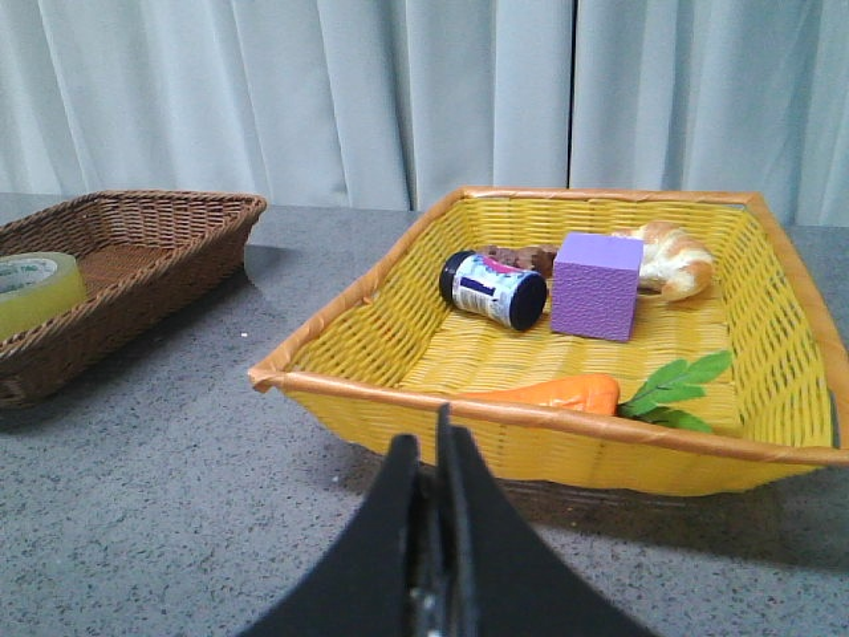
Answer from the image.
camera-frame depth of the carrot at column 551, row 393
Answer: 366 millimetres
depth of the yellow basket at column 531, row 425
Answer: 298 millimetres
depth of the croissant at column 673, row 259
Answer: 524 millimetres
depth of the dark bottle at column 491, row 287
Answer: 500 millimetres
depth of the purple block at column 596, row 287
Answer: 475 millimetres
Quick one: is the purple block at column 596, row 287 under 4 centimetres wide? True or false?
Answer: false
